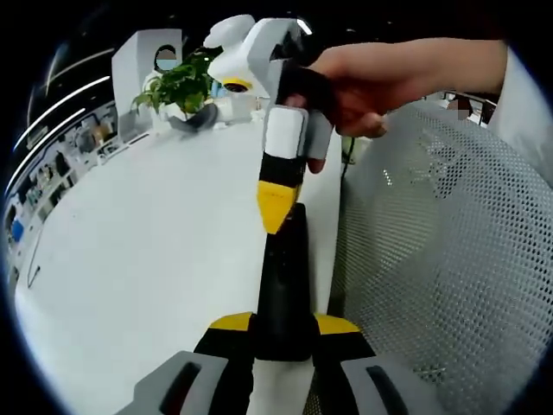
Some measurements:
Q: Find the distance between the slim black remote control at 282,268 and the camera. (in mm) No need to be exact.
A: Roughly 135 mm
Q: Distance, the potted plant at 182,87 to the white table at 156,241 (mm)? No need to be exact.
A: Roughly 559 mm
Q: Estimate the distance that separates the slim black remote control at 282,268 and pixel 171,89. (in mm) No need to be exact.
A: Roughly 664 mm
Q: distance from pixel 233,111 to pixel 268,237 (mm)? No need to be exact.
A: Roughly 552 mm
Q: Looking at this photo, what's the depth of the potted plant at 182,87 (mm)? No need to be exact.
A: Roughly 409 mm
Q: Is the white table at 156,241 in excess of 390 mm from the lens?
A: No
